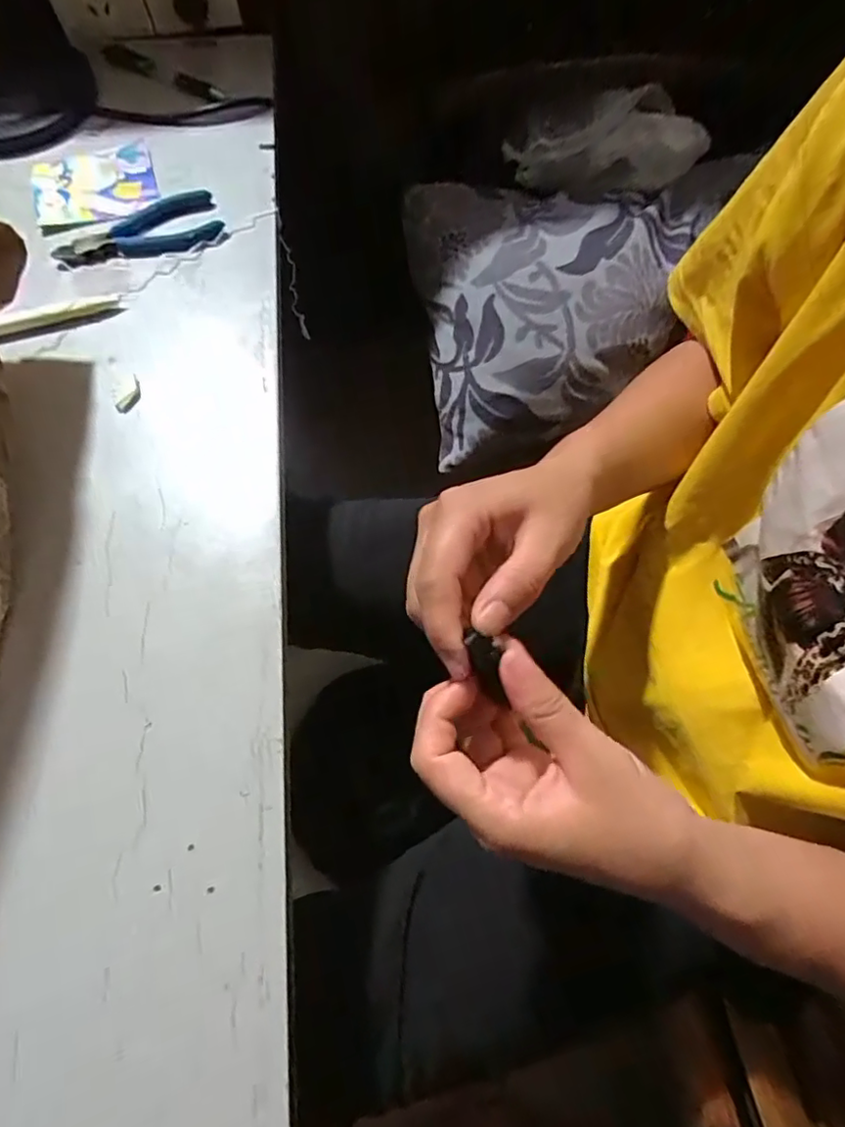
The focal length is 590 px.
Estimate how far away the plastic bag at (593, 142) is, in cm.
63.1
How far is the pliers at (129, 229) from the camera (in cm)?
45.8
